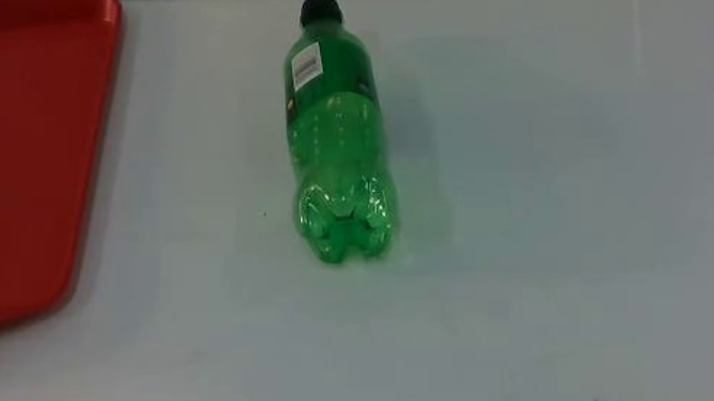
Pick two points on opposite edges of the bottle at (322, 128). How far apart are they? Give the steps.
Real size ≈ 6.1 cm
Edge pixels: (287, 132), (381, 122)
Apparent size = √((381 - 287)² + (132 - 122)²) = 95 px
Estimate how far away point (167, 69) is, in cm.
69.2
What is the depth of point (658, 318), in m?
0.49
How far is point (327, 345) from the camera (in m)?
0.50
